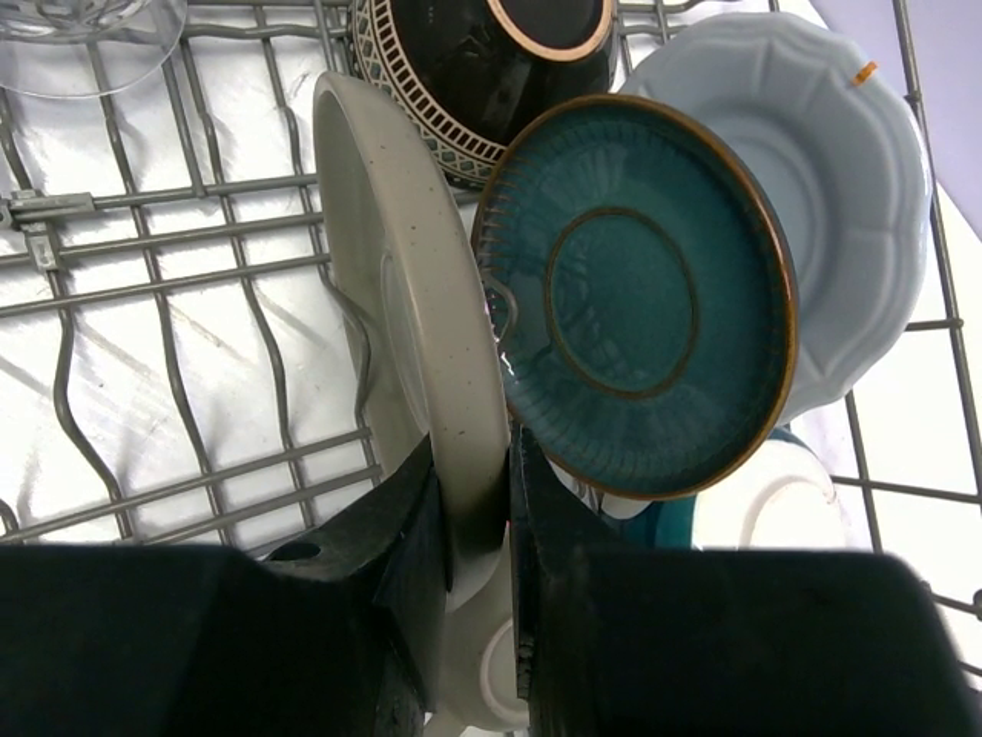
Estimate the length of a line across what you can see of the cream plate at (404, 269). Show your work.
Physical size ≈ 11.0 cm
Edges: (362, 82), (477, 588)
Size in pixels = √((477 - 362)² + (588 - 82)²) = 519 px
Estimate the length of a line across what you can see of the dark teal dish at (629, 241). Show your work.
Physical size ≈ 13.2 cm
Edges: (597, 96), (684, 493)
Size in pixels = √((684 - 597)² + (493 - 96)²) = 406 px
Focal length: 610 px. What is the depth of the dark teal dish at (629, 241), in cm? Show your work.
Depth = focal length · physical size / size in pixels = 610 · 13.2 / 406 = 19.8 cm
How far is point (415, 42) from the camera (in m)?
0.21
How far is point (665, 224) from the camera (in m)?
0.19
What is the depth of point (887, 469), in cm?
38.5
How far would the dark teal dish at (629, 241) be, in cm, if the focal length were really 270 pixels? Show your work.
Depth = focal length · physical size / size in pixels = 270 · 13.2 / 406 = 8.8 cm
